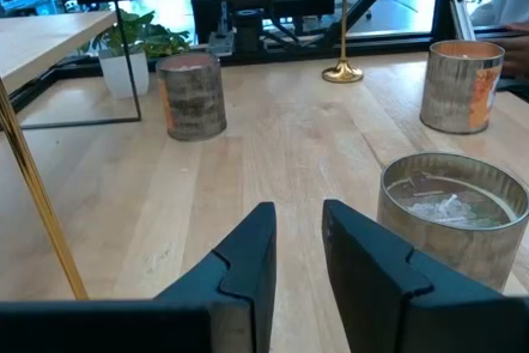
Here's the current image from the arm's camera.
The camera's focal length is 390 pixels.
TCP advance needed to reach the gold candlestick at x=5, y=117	5 centimeters
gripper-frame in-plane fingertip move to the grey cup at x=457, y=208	right by 10 centimeters; down by 5 centimeters
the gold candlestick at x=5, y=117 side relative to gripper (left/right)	left
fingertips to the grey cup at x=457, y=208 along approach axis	10 centimeters
